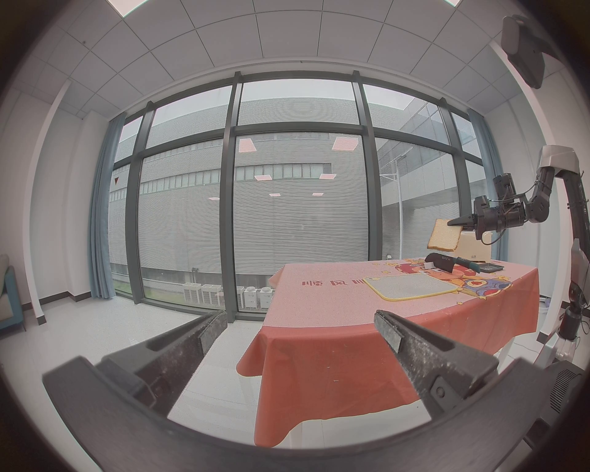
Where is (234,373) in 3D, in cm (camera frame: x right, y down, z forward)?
(-40.8, 94.5, 84.6)

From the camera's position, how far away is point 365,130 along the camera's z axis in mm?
1446

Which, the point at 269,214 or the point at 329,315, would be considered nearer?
the point at 329,315

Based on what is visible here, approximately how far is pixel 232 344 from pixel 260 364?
1.235 m

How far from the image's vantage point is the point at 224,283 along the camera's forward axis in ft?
4.825

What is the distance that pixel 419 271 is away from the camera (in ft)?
1.815

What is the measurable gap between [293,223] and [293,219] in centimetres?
3.7

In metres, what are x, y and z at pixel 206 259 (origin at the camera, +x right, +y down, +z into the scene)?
(-0.957, 0.255, 1.602)

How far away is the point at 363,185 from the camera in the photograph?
1.568 metres

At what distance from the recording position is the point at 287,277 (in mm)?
588

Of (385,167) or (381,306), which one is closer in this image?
(381,306)

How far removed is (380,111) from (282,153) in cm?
132.2

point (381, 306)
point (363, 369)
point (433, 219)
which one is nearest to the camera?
point (363, 369)

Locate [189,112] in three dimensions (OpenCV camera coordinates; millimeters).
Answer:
(-1362, -1600, 1527)

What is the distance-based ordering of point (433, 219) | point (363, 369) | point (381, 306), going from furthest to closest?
point (433, 219) > point (381, 306) > point (363, 369)

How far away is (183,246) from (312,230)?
1.459m

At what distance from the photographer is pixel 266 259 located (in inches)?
63.48

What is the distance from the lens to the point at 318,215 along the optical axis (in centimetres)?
159.0

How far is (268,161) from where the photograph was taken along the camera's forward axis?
1.580 meters

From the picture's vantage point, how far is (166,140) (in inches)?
60.64

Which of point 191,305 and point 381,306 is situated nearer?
point 381,306

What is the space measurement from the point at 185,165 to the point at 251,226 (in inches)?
43.86

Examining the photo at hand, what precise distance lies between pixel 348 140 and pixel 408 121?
37.70 inches
